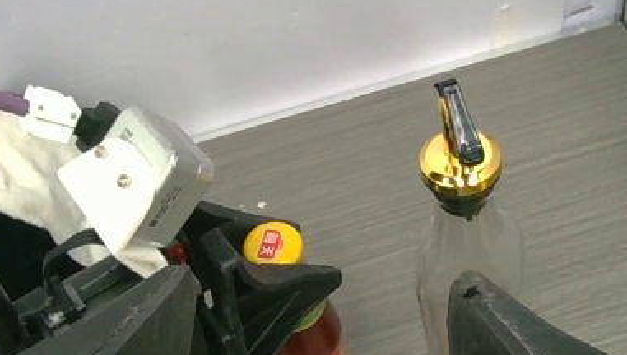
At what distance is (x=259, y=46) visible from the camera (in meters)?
0.698

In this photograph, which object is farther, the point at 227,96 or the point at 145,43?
the point at 227,96

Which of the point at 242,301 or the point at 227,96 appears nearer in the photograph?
the point at 242,301

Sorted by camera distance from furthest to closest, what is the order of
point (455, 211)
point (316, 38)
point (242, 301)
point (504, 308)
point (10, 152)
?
point (316, 38), point (10, 152), point (242, 301), point (455, 211), point (504, 308)

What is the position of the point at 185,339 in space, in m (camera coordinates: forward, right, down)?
(0.145, -0.026, 0.033)

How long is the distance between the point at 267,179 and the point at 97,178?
0.409 m

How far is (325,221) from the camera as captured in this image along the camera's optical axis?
63.3cm

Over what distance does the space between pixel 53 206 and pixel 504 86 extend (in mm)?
428

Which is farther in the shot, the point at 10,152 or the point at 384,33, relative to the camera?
the point at 384,33

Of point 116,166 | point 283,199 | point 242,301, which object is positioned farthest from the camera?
point 283,199

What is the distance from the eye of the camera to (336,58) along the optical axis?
0.724m

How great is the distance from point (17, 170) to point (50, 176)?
1.18 inches

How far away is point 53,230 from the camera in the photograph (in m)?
0.563

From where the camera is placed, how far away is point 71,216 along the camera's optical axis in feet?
1.948

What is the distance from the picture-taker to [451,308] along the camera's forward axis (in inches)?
5.63

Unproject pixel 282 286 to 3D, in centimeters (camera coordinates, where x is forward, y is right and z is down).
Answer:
(35.5, -1.5, 5.5)

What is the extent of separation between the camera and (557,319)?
0.524 metres

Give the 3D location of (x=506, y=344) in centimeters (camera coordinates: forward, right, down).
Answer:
(10.2, 2.8, 2.4)

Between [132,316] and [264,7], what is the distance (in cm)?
58.5

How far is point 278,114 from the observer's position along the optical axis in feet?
2.425

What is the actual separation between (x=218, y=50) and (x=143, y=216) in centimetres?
44.9

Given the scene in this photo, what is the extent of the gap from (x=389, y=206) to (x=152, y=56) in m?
0.268

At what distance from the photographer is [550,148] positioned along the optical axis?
24.88 inches
